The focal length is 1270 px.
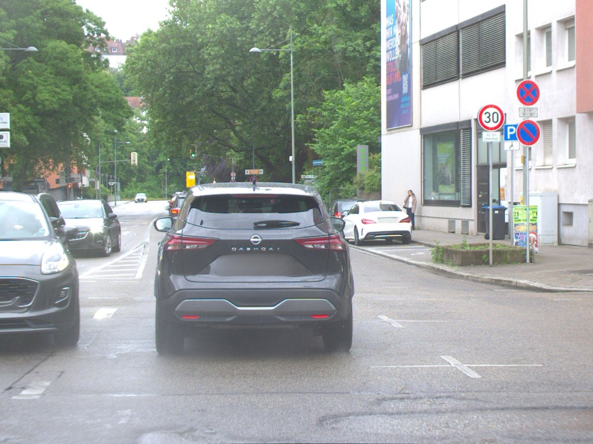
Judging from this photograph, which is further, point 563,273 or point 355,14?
point 355,14

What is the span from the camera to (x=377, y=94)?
69.6 m

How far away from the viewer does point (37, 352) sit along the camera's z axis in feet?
39.1

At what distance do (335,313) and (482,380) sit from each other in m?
1.49

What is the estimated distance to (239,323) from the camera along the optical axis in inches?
423

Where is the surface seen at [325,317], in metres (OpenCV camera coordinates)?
(0.25, 0.81, 10.80)

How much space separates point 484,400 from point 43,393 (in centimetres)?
324

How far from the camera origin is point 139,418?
335 inches

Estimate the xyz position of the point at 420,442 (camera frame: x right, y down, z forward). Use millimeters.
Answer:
(748, 1325, 7660)

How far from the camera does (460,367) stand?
1074 cm

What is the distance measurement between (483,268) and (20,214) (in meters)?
14.9

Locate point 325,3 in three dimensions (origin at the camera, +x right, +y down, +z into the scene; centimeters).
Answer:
(179, -1323, 7737)

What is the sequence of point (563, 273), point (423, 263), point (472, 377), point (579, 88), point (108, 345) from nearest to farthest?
1. point (472, 377)
2. point (108, 345)
3. point (563, 273)
4. point (423, 263)
5. point (579, 88)

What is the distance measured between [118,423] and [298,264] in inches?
112

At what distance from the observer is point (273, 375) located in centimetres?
1039

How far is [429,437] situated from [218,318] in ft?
10.7

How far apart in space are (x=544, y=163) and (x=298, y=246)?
28.2 meters

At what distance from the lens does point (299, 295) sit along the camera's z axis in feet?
35.1

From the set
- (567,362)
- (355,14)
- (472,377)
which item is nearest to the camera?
(472,377)

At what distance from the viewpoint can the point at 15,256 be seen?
11.8m

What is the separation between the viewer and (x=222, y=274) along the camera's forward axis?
10.7 metres

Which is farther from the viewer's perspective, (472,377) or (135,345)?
(135,345)
